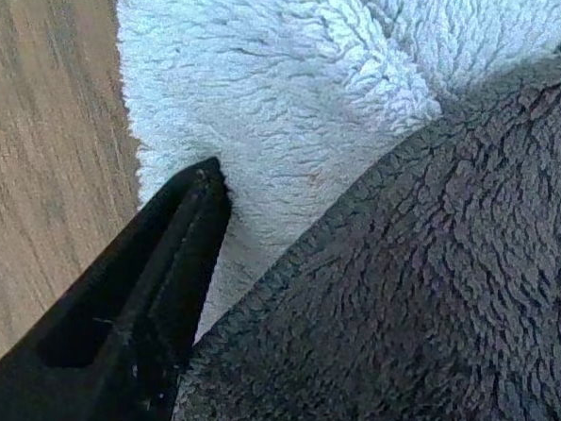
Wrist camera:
How far back from the lens is point (140, 269), in m?
Answer:
0.086 metres
depth of point (80, 203)
(Unit: m)
Answer:
0.140 metres
Work out how far point (140, 269) is from point (148, 129). (Unit: m)
Answer:
0.032 metres
Judging from the image, how far is point (57, 255) from point (80, 203), in m?
Answer:
0.017 metres
Camera distance of point (57, 255), in m?
Answer:
0.150 metres
Please identify which of point (266, 252) and point (102, 285) is nearest the camera.
Answer:
point (102, 285)
